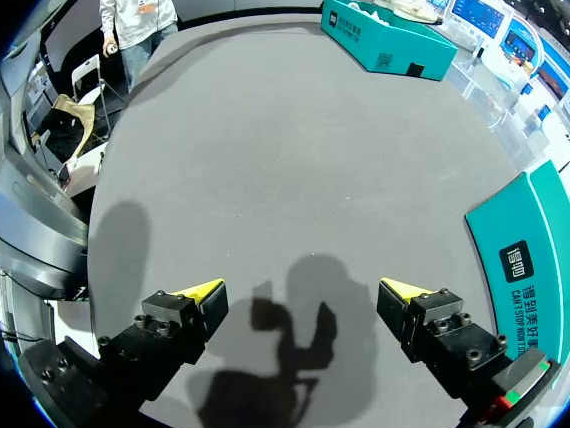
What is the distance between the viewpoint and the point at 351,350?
0.638ft

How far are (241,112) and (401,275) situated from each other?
35.3cm

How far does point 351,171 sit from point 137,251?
32.2 centimetres

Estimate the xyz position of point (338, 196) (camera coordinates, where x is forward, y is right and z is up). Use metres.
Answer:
(0.270, 0.070, 0.023)

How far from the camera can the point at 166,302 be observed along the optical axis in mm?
69

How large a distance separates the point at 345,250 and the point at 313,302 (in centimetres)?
7.2

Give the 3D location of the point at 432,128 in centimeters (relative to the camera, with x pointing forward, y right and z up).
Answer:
(33.4, 30.2, 17.7)

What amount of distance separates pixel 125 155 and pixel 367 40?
0.585 m

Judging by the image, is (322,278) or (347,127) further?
(347,127)

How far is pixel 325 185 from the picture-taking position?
27.6cm

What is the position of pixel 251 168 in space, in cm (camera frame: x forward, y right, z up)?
(28.7, -4.7, 6.3)

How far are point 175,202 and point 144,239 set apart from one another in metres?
0.069

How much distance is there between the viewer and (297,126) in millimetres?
319

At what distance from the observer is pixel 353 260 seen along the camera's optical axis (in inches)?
9.32

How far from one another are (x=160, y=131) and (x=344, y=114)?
33.7 cm

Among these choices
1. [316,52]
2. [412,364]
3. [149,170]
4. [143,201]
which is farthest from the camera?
[316,52]

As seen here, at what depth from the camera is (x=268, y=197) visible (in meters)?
0.269

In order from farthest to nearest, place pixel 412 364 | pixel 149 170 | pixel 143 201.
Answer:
pixel 149 170 → pixel 143 201 → pixel 412 364

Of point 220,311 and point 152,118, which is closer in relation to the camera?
point 220,311

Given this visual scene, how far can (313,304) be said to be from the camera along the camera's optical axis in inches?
8.58

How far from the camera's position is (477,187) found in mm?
280

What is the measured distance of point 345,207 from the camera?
26.4 centimetres
